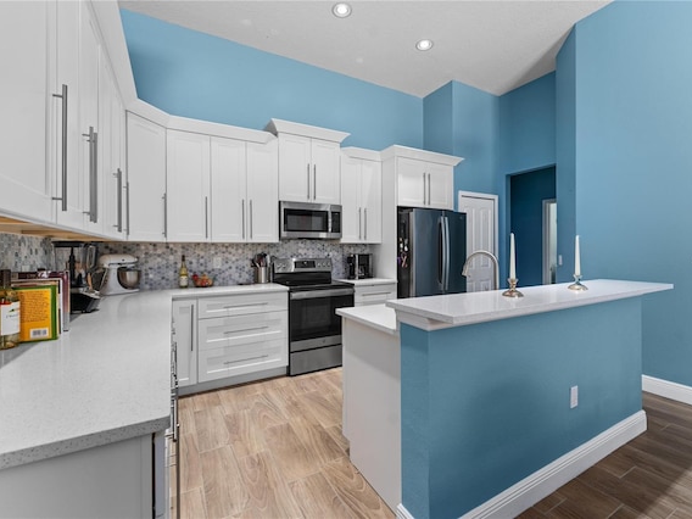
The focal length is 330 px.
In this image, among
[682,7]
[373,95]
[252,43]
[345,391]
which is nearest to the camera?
[345,391]

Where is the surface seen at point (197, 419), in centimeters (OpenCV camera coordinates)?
(-108, 117, 242)

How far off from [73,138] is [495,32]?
12.8 feet

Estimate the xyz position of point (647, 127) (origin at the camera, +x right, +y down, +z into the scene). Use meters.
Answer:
(2.61, -1.15, 2.89)

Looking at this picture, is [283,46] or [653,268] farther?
[283,46]

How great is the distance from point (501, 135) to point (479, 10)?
205cm

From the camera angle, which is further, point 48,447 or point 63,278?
point 63,278

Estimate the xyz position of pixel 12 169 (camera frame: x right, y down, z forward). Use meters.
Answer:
(-0.79, -0.21, 0.79)

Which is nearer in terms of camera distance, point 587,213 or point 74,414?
point 74,414

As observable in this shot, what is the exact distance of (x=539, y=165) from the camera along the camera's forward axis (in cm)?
438

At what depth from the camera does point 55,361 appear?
42.3 inches

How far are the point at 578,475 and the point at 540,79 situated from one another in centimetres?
452

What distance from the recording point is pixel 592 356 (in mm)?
1956

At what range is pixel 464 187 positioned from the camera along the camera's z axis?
4.60 meters

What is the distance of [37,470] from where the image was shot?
623 millimetres

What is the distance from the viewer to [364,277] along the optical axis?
13.9 feet

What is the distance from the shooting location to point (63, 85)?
3.65 feet

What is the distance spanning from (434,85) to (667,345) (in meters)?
3.88

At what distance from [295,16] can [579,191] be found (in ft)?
10.7

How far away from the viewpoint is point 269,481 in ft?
5.85

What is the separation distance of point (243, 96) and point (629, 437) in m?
4.41

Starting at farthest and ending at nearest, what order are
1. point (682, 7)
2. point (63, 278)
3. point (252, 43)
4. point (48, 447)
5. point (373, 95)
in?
point (373, 95), point (252, 43), point (682, 7), point (63, 278), point (48, 447)

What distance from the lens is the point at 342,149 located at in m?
3.80
